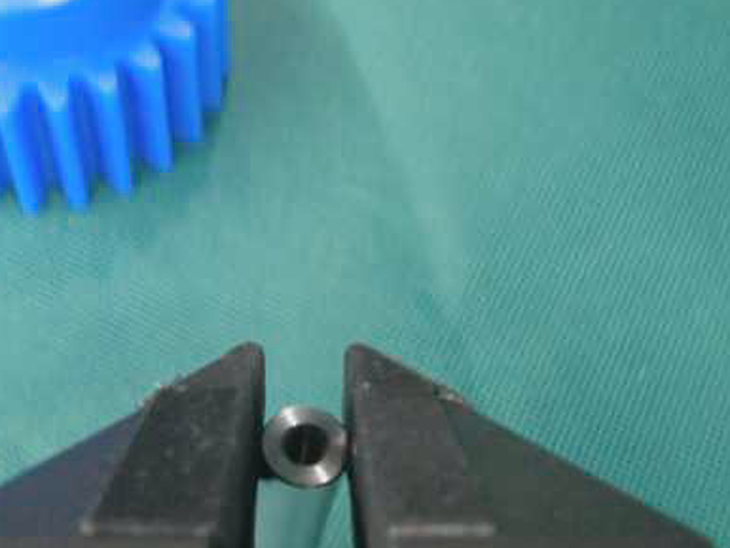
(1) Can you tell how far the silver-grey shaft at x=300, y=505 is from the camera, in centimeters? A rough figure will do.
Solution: 14
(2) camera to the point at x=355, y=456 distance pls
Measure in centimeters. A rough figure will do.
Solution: 14
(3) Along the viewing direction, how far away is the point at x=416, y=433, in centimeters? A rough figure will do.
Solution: 12
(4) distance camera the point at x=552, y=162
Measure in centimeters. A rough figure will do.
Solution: 26
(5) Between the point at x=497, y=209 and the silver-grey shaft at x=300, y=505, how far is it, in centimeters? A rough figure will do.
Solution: 12
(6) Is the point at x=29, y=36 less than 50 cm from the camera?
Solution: Yes.
